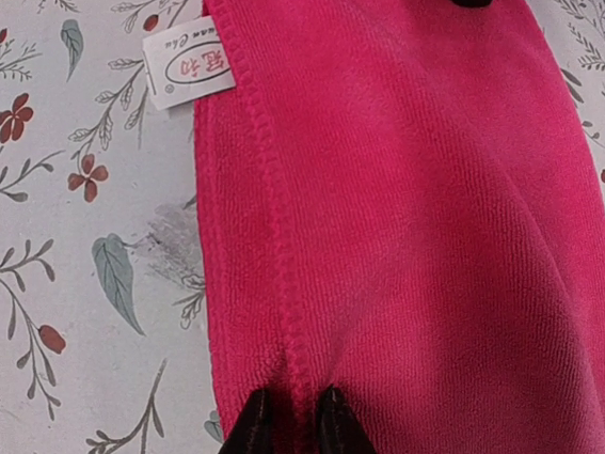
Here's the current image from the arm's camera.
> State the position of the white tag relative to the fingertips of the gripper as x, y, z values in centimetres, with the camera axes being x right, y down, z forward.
[-3.6, -10.3, 1.8]
